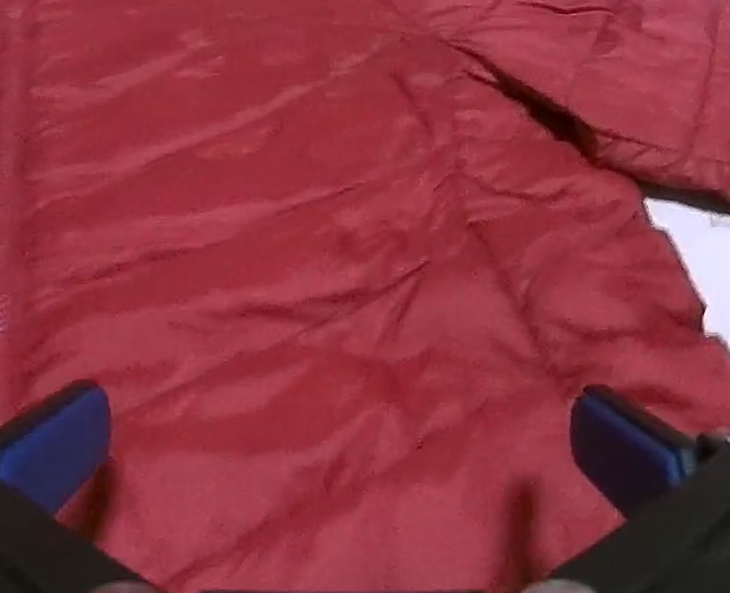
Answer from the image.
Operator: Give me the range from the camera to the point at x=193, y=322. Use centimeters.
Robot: about 20.8 cm
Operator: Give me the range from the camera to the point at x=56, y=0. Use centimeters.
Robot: about 31.2 cm
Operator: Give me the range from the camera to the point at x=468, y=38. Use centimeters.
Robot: about 30.4 cm
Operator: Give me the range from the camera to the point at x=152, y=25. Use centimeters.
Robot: about 30.3 cm
